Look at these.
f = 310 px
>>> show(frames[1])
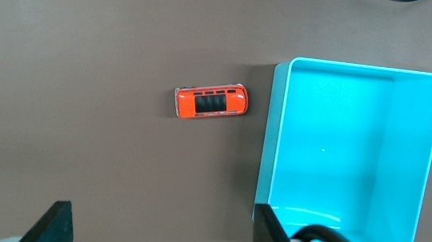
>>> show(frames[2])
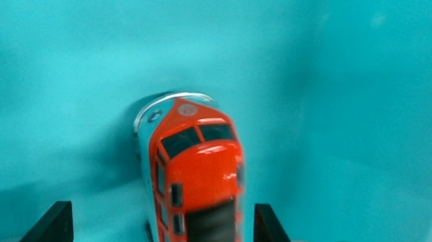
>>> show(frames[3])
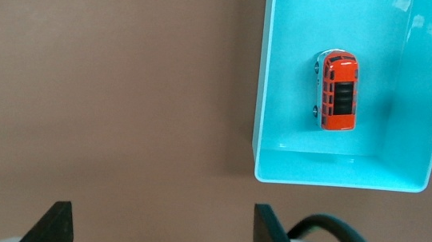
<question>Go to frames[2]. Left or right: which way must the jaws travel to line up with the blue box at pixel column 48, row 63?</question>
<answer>left</answer>
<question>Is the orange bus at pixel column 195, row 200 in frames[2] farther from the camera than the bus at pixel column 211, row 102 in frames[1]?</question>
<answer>no</answer>
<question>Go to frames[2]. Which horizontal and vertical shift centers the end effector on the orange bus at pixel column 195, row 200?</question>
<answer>right 15 millimeters and up 17 millimeters</answer>
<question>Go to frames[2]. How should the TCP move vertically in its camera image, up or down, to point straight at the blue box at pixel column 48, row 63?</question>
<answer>up</answer>
